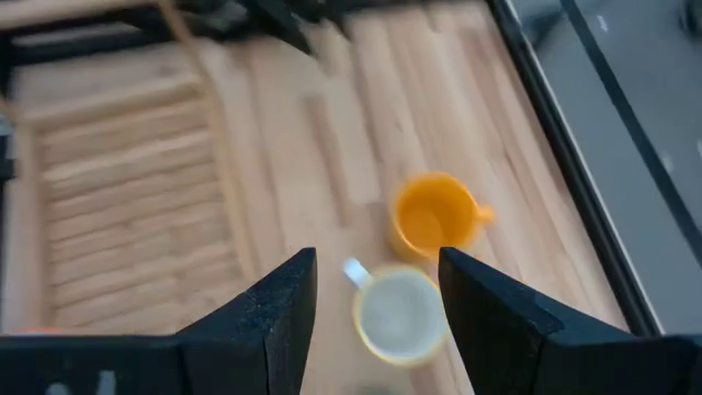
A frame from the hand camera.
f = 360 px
### How much more forward travel do the fingers need to be level with the yellow-dotted mug located at (400, 324), in centimetres? Roughly is fine. Answer in a sentence.
The approach-axis offset between the TCP and the yellow-dotted mug located at (400, 324) is 18 cm.

### How far forward must the end effector still travel before its fingertips come level with the orange mug located at (440, 217), in centimetres? Roughly is fine. Answer in a sentence.
Counting only the direction the gripper points, the orange mug located at (440, 217) is ahead of the jaw tips by 31 cm.

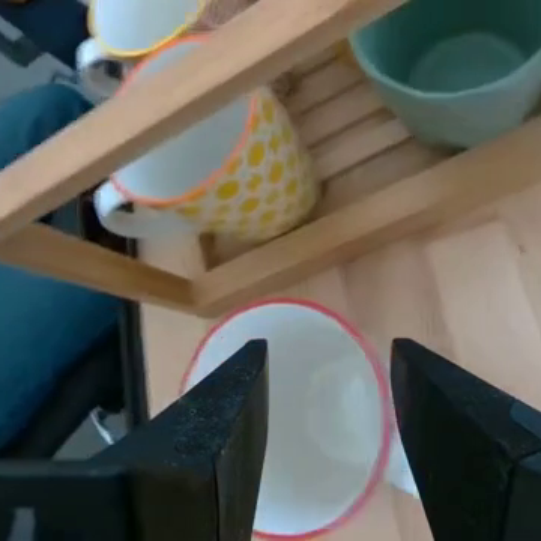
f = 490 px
### How much more forward travel do the fingers need to be level with the green mug, in centimetres? Roughly is fine. Answer in a sentence.
The approach-axis offset between the TCP and the green mug is 20 cm.

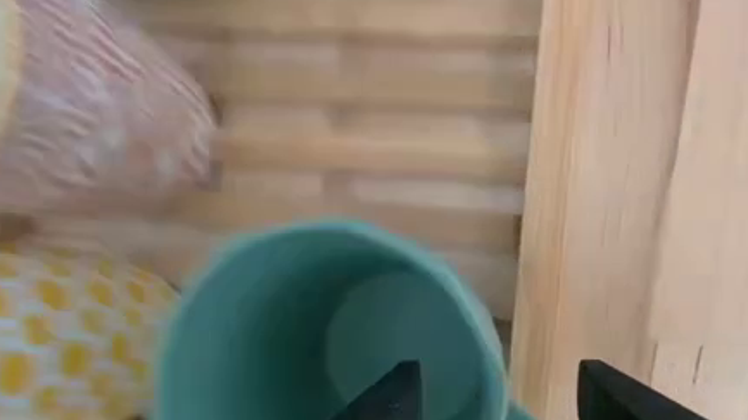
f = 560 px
### How much more forward travel do the fingers need to be level with the green mug, in centimetres? Roughly is fine. Answer in a sentence.
The approach-axis offset between the TCP and the green mug is 9 cm.

